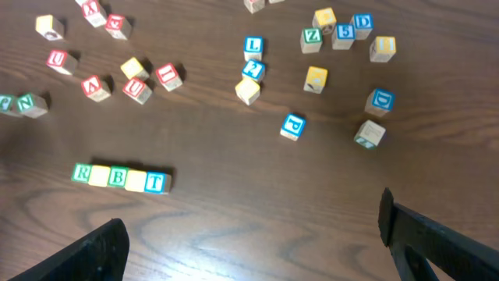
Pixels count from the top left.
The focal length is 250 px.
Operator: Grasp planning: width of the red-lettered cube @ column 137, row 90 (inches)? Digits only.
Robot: 1.6
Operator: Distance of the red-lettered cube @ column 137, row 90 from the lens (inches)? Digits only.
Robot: 16.6
